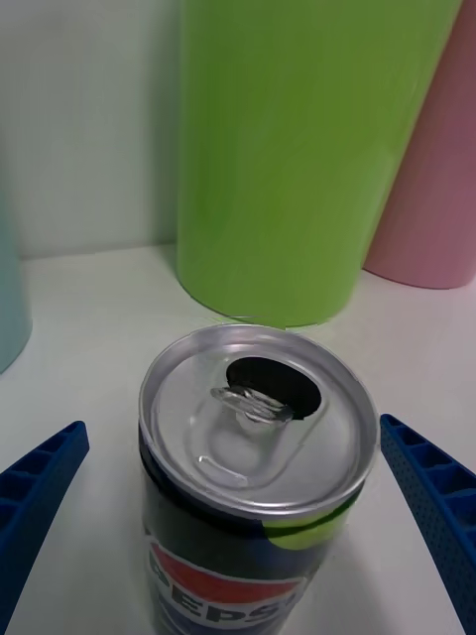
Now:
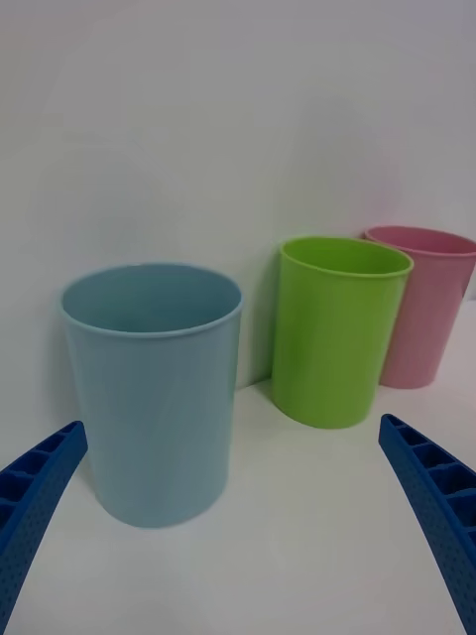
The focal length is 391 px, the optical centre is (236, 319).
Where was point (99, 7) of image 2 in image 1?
out of view
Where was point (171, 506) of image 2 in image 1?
out of view
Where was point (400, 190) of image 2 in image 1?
out of view
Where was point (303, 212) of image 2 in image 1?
out of view
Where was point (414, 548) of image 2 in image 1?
[350, 595]
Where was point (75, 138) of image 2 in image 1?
out of view
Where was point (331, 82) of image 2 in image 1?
out of view
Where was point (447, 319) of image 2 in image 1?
out of view
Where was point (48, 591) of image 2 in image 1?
out of view
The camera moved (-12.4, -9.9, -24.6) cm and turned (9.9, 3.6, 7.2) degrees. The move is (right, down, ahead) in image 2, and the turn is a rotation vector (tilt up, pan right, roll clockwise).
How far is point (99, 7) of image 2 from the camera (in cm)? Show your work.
Same point in image 1: out of view, so can't triangulate
Depth by eye: about 32.0 cm
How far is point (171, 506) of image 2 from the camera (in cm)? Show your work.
Same point in image 1: out of view, so can't triangulate
Depth by eye: about 37.7 cm
